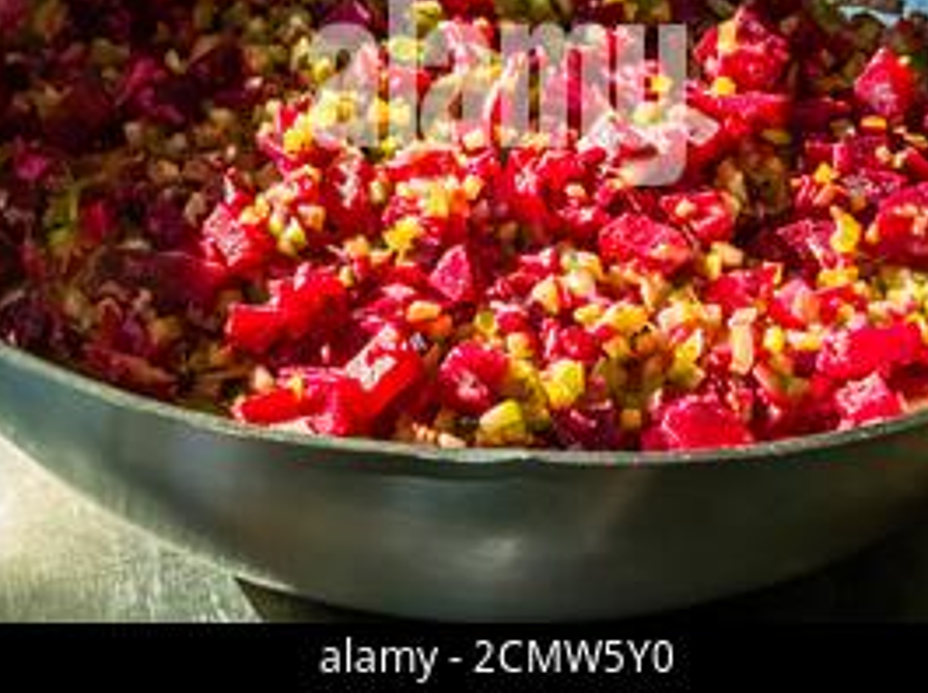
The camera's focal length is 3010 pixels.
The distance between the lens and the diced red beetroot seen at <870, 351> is 0.594 m.
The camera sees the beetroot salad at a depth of 0.659 m.
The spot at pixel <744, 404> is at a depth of 0.593 m.
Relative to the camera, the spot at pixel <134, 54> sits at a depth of 0.686 m.
